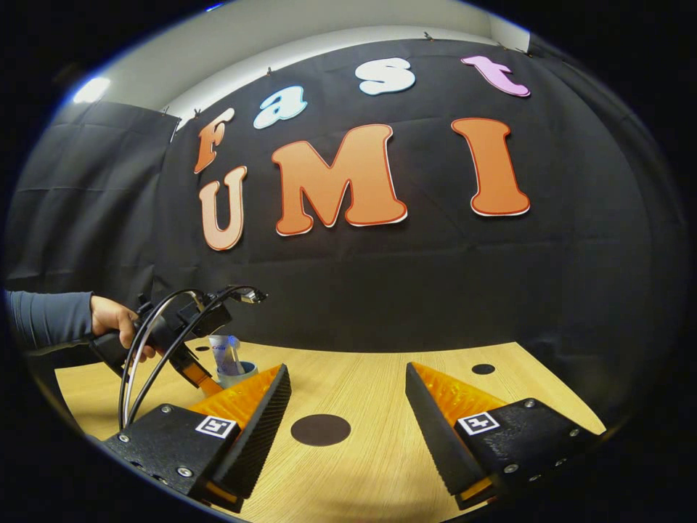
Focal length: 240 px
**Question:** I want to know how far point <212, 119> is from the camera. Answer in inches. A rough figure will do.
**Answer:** 30 in.

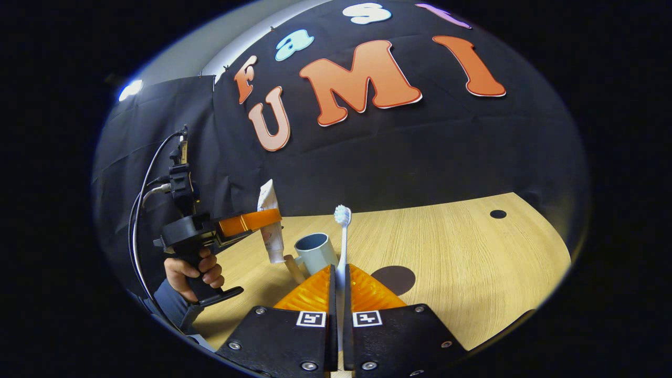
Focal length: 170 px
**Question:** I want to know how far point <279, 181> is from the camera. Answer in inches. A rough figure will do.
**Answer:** 32 in.

